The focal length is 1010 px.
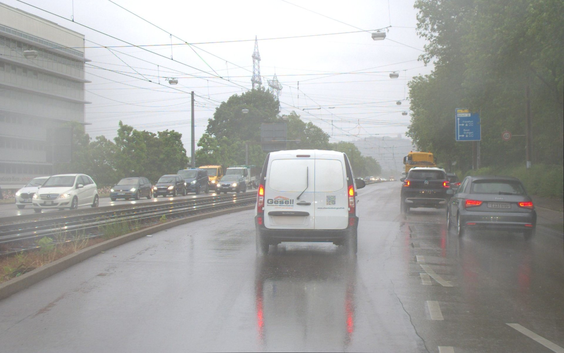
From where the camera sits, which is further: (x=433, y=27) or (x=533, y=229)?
(x=433, y=27)

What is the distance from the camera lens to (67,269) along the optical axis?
45.7 feet

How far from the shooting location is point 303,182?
16.3 metres

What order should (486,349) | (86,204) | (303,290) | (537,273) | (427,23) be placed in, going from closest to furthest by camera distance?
(486,349)
(303,290)
(537,273)
(86,204)
(427,23)

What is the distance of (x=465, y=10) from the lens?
182ft

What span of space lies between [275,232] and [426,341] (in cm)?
752

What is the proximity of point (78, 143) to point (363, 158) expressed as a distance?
211 feet

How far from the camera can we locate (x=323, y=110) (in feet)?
53.2

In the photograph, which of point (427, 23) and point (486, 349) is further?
point (427, 23)

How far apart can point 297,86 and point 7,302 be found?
6.85m

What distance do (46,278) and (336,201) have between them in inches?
210

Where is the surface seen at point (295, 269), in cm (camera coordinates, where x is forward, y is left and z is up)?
(1640, -25, -157)

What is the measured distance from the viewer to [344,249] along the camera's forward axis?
16.5 m

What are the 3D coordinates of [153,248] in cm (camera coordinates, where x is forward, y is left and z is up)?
(1875, 236, -140)

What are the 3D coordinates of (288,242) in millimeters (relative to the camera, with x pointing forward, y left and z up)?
(16278, -136, -1119)

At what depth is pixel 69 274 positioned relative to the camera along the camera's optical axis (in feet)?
45.7

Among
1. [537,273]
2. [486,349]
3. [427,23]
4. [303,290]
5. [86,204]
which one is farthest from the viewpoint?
[427,23]

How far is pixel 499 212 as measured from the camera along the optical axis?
21091mm

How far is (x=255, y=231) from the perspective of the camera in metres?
16.2

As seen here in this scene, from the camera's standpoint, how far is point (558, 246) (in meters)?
20.5

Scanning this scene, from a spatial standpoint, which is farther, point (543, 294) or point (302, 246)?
point (543, 294)

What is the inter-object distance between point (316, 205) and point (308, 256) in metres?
0.82

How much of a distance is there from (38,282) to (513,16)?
49.4 m
